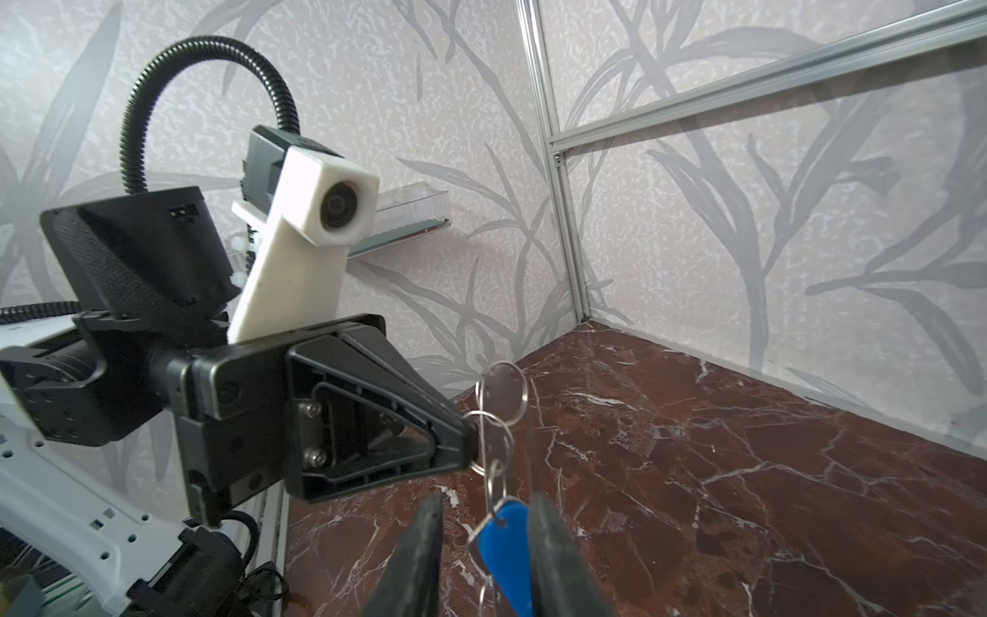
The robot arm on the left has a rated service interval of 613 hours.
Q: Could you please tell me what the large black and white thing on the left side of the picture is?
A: A robot arm with a gripper
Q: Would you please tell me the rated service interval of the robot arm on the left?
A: The robot arm's rated service interval is 613 hours.
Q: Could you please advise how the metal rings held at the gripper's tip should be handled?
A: Grip them gently but securely by one ring so that they don't slip or get tangled.
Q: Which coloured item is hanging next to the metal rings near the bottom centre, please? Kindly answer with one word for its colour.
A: Blue
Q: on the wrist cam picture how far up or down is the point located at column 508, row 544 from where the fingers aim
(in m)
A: down by 0.021
